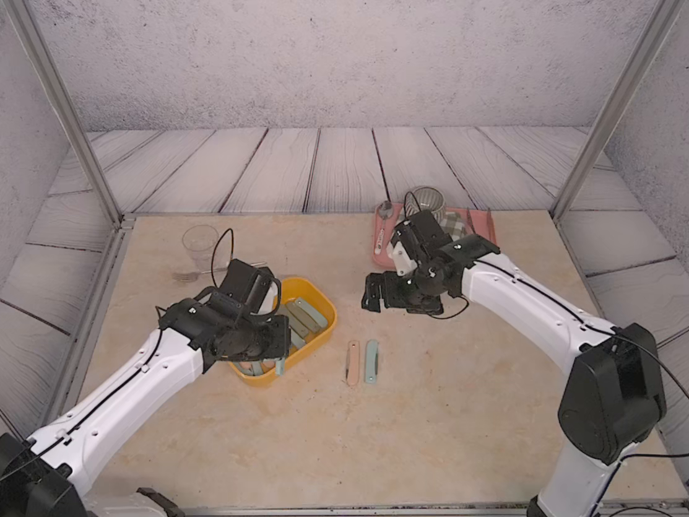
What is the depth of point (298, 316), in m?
1.030
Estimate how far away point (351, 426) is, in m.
0.880
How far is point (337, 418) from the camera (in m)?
0.889
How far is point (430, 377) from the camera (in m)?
0.941
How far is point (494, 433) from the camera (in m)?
0.869
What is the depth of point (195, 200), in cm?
124.9
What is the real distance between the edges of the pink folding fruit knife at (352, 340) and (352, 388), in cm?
9.7
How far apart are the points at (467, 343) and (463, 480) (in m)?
0.272
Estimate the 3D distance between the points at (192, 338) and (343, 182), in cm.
75.3
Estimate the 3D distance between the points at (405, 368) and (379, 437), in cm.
15.2
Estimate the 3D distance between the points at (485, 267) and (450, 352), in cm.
42.9
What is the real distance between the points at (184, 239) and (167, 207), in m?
0.229
